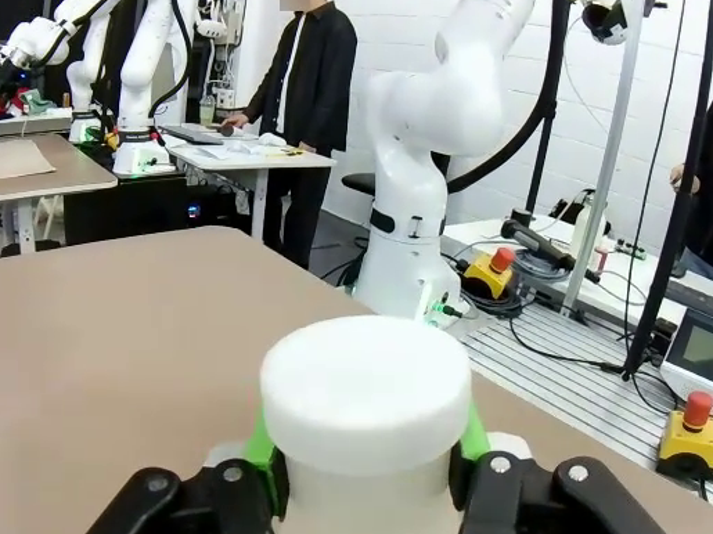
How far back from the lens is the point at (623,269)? Roughly 1113 millimeters.
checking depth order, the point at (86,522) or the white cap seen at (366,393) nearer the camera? The white cap seen at (366,393).
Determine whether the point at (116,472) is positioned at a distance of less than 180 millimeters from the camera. No.
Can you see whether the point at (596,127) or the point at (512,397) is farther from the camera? The point at (596,127).
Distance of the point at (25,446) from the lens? Roughly 277 millimeters.
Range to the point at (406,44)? Roughly 3047 millimeters.
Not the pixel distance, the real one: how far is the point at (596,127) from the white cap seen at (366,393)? Roughly 2697 millimeters.
